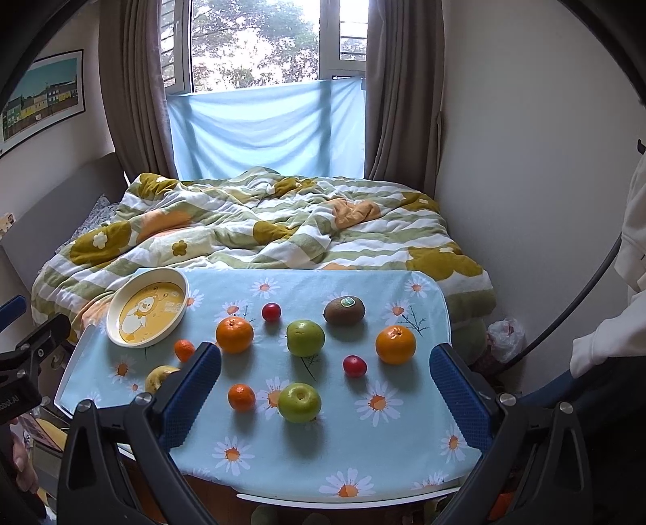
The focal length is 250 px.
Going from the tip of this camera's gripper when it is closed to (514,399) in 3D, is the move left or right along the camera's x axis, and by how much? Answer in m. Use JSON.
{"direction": "right", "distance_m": 0.067}

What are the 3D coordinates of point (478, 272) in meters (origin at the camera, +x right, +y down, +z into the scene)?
(0.427, -0.010, 0.589)

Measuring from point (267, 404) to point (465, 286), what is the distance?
1.780 ft

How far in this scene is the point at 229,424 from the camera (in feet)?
0.88

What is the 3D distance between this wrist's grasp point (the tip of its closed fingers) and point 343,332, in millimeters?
264

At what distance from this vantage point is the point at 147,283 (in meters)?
0.44

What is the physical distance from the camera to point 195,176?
60.06 inches

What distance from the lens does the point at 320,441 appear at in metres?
0.26

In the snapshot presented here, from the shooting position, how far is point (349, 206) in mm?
1046

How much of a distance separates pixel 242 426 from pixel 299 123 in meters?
1.58

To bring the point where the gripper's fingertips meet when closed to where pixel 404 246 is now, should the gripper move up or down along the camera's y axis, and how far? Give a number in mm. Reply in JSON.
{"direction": "up", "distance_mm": 139}

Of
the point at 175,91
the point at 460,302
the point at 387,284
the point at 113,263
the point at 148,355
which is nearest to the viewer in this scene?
the point at 148,355

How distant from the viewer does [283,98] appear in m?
1.23

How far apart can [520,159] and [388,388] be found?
846 millimetres

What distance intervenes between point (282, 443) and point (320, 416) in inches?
2.42

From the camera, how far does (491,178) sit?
0.77m

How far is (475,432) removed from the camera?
6.3cm

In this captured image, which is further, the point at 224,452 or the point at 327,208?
the point at 327,208

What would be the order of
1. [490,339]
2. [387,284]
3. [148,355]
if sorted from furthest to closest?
1. [490,339]
2. [387,284]
3. [148,355]

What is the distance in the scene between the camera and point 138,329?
0.36 meters

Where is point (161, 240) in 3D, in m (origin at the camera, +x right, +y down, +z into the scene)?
(-0.641, -0.143, 0.826)

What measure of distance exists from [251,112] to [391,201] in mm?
1050

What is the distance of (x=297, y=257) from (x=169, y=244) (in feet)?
1.72

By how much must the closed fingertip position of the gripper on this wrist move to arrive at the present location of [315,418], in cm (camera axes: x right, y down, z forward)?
(-1.2, 14.6, 15.4)

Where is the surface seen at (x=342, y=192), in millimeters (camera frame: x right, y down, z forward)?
(96, -417, 1189)

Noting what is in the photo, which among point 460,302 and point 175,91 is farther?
point 175,91

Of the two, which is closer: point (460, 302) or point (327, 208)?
point (460, 302)
